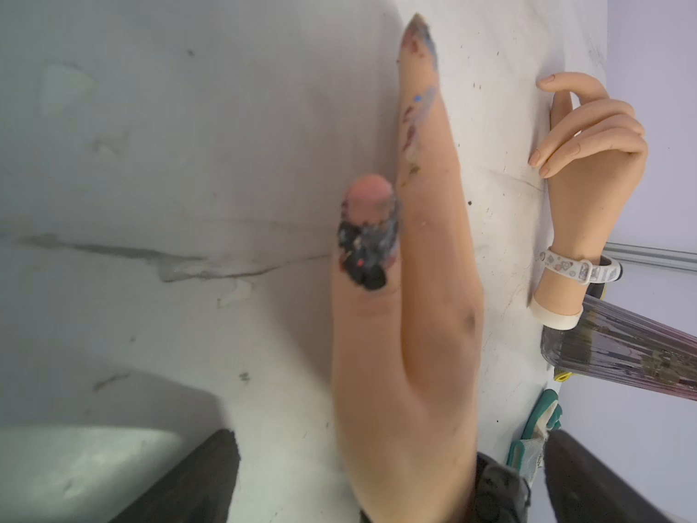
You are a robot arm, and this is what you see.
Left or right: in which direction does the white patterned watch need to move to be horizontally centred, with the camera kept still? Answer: left
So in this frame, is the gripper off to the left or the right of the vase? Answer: left
